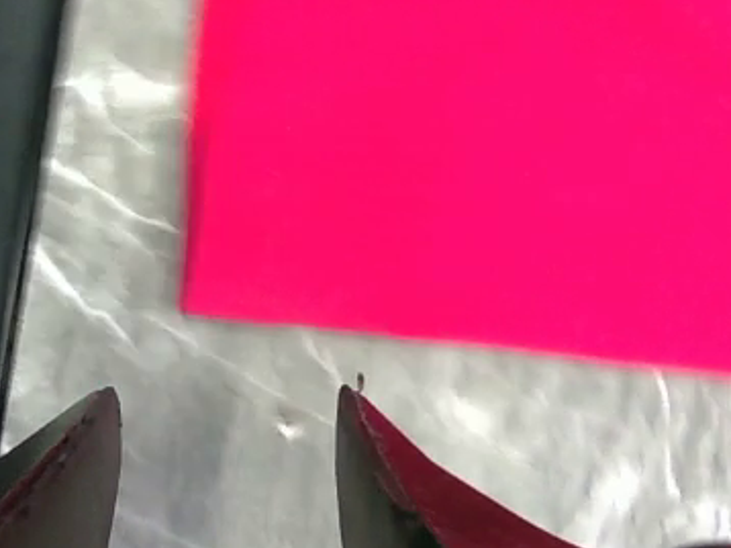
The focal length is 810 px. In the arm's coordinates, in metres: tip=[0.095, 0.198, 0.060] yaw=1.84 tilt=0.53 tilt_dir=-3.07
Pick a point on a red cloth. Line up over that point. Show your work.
Red cloth: at (544, 84)
Going straight down, the gripper lands at: (209, 312)
Offset right in the image: about 0.080 m
Offset up in the image: about 0.054 m
Image right, in the arm's axes = (cos(yaw), sin(yaw)) = (cos(1.84), sin(1.84)) = (-0.266, 0.964)
Image up, in the arm's axes = (-sin(yaw), cos(yaw)) = (-0.964, -0.266)
Move = offset right * image right + offset up * image up = 0.080 * (-0.266, 0.964) + 0.054 * (-0.964, -0.266) = (-0.073, 0.063) m
New position = tip + move = (0.095, 0.198) + (-0.073, 0.063) = (0.022, 0.261) m
Length of the move = sqrt((-0.073)^2 + 0.063^2) = 0.096 m
Lined up to begin with (within 0.02 m)? 0.096 >= 0.02, so no
